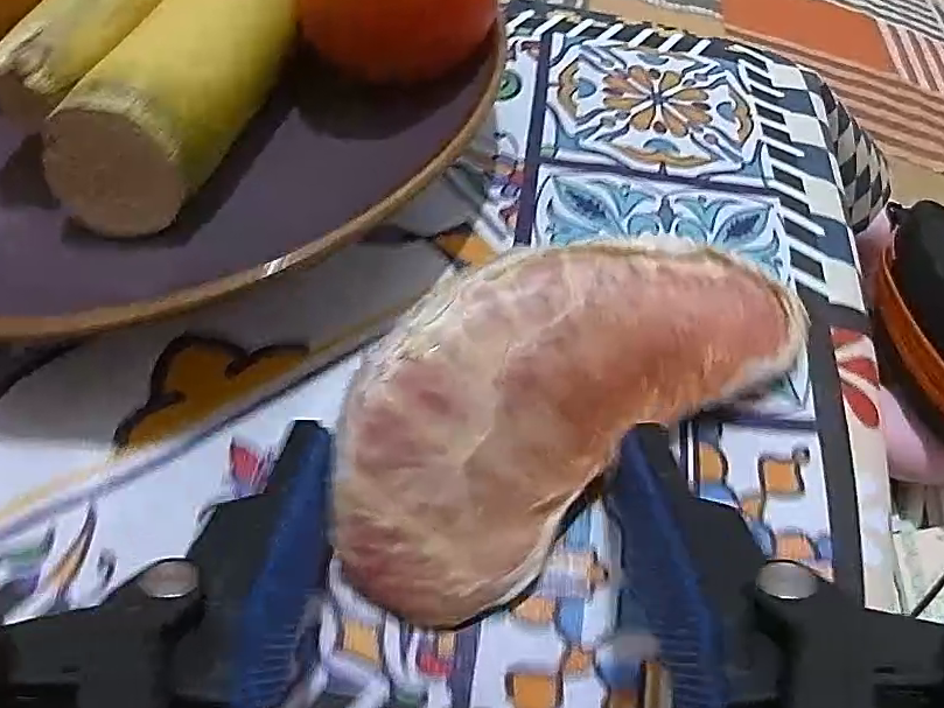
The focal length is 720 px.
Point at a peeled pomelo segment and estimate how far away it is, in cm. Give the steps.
Pixel: (514, 381)
Edge pixels: (443, 282), (599, 473)
Span in pixels = √((599 - 443)² + (473 - 282)²) = 247 px
Real span ≈ 4.3 cm
Distance from the camera = focal length × real span / span in pixels = 720 × 4.3 / 247 = 12.5 cm
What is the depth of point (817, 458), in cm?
13.1
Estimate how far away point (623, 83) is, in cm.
20.8
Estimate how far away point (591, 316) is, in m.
0.121
